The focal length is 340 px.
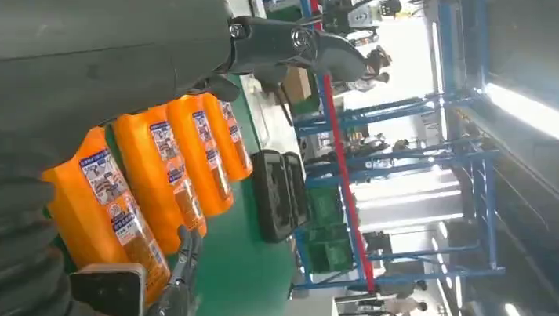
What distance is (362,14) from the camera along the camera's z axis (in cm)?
307.4

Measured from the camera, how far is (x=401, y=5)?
10.227 feet

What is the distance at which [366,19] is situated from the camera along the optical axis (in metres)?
3.085

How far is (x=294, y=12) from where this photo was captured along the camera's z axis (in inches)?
87.92

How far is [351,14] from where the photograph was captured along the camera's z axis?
3074 millimetres

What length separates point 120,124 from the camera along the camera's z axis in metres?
0.418

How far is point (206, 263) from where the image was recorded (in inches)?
23.58
